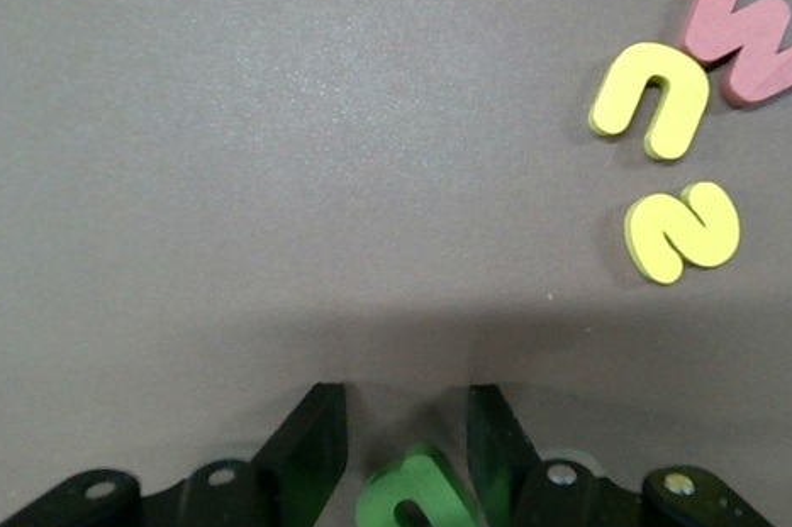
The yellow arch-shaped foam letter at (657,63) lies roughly 106 mm from the fingertips.
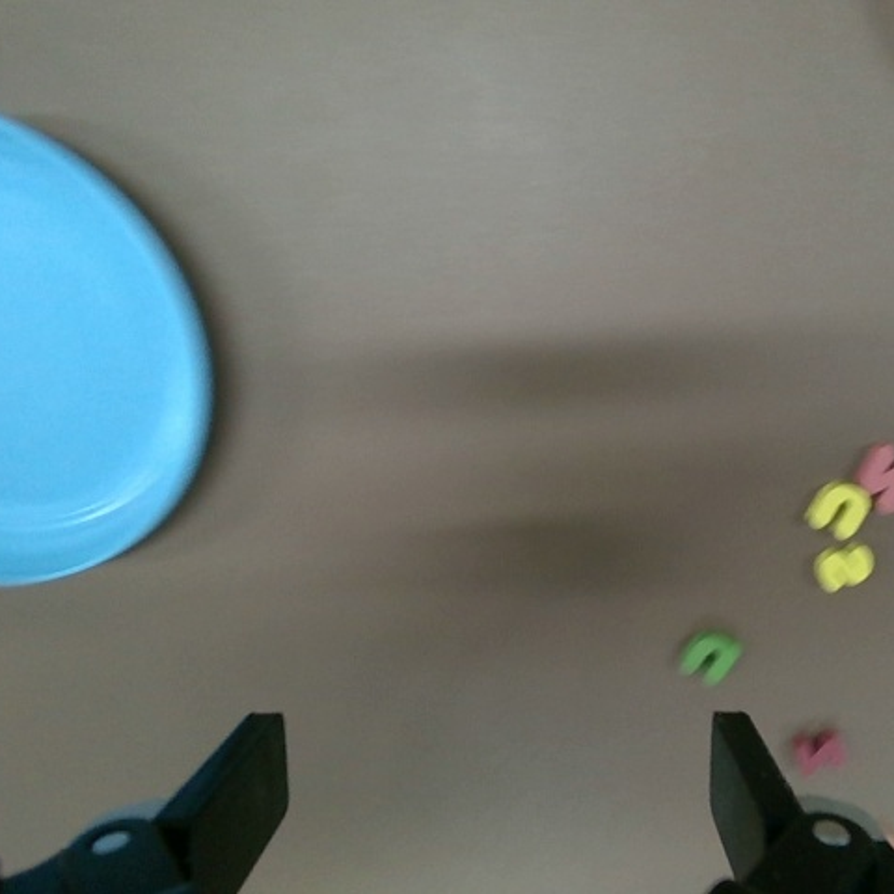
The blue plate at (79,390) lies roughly 263 mm from the fingertips.
